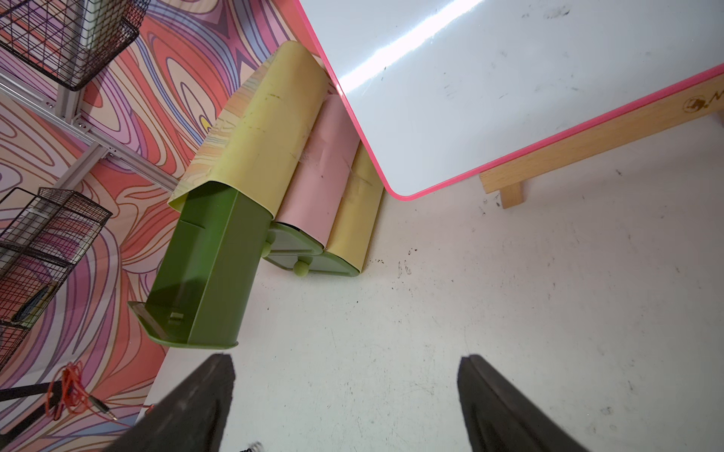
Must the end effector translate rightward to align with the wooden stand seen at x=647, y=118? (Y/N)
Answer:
Y
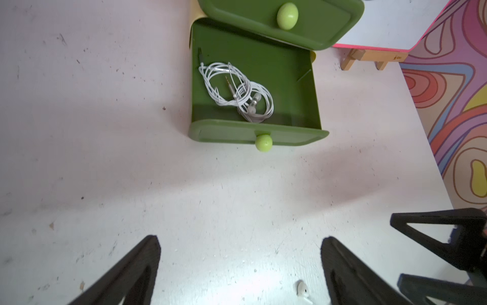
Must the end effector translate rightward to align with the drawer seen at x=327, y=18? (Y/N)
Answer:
Y
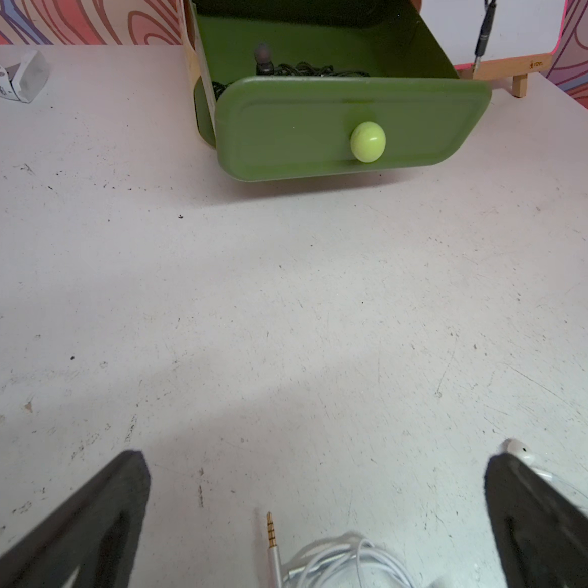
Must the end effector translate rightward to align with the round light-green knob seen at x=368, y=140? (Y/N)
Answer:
Y
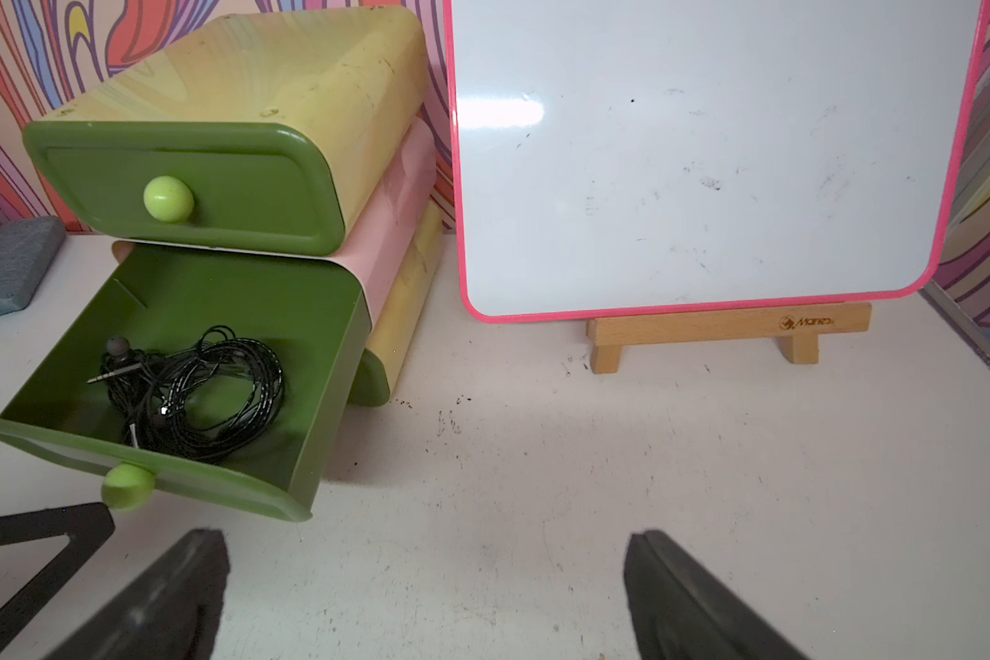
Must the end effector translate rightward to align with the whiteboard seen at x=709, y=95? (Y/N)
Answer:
Y
